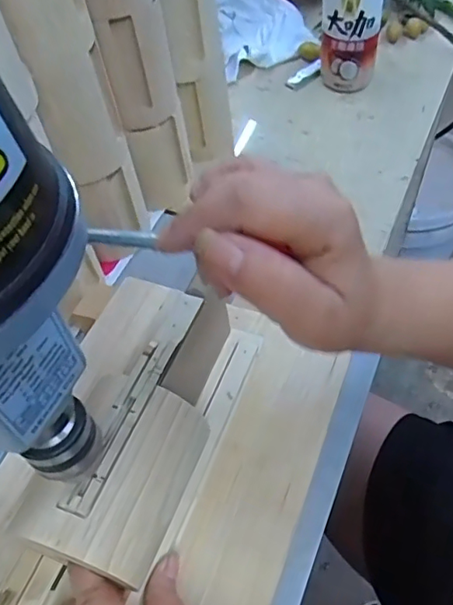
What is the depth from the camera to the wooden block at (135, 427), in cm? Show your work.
Edges: (186, 294), (78, 565)
Physical span across the view ≈ 16.3 cm
Span in the image = √((186 − 78)² + (565 − 294)²) = 292 px
Focal length ≈ 540 px
Distance from the camera = focal length × physical span / span in the image = 540 × 16.3 / 292 = 30.1 cm
